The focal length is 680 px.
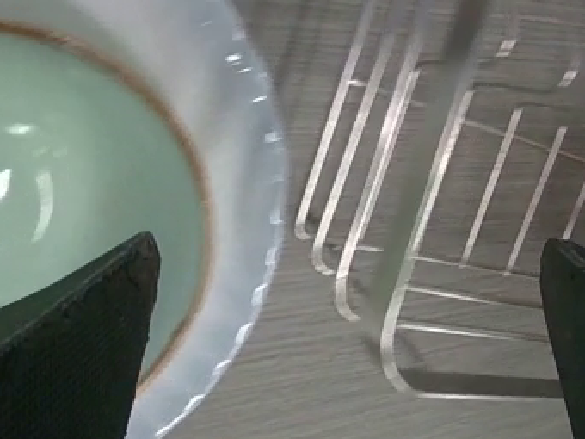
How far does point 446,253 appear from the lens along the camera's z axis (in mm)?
331

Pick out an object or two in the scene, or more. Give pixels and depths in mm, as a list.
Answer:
- table (350, 265): 309 mm

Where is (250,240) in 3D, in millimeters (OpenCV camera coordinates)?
(-14, 7, 240)

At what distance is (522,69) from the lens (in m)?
0.315

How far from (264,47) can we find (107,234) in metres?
0.092

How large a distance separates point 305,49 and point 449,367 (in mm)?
187

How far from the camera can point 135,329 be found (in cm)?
13.7

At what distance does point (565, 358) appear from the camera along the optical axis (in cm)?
12.9

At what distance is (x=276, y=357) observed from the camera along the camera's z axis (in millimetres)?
308

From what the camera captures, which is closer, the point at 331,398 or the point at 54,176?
the point at 54,176

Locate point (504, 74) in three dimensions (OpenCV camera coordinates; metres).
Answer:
(0.102, -0.069, 0.312)

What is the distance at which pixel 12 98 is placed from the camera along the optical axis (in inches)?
7.86

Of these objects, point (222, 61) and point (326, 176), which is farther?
point (326, 176)

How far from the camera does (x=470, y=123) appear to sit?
0.313 meters

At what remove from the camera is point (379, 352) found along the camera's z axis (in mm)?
331

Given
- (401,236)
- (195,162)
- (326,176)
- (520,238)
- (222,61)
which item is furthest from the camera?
(520,238)

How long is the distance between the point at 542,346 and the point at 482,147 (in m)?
0.136

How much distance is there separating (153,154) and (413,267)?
16.8 cm
